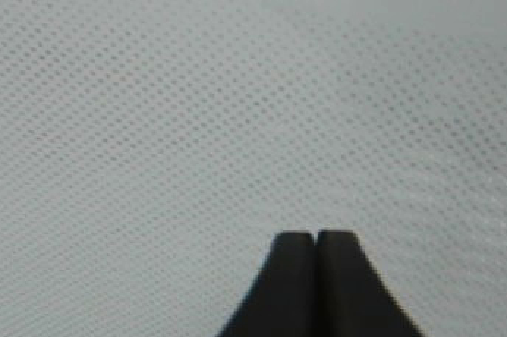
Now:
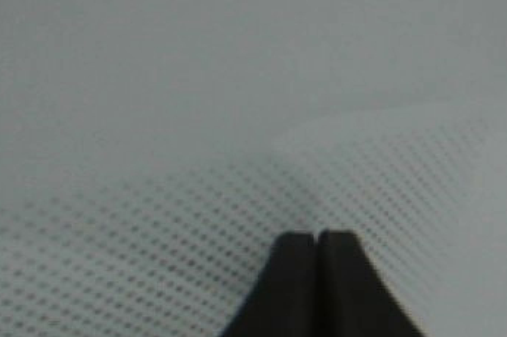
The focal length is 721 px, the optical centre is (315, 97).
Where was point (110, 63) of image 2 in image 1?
out of view
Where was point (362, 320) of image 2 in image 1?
on the gripper
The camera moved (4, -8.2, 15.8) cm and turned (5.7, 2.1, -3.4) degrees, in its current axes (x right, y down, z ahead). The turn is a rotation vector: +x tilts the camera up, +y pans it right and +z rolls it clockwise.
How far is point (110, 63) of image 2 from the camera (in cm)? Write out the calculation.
Same point in image 1: out of view, so can't triangulate
Depth ≈ 9.2 cm
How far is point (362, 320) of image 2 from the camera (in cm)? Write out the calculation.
Same point in image 1: it moves with the camera, so can't triangulate
Depth ≈ 8.8 cm
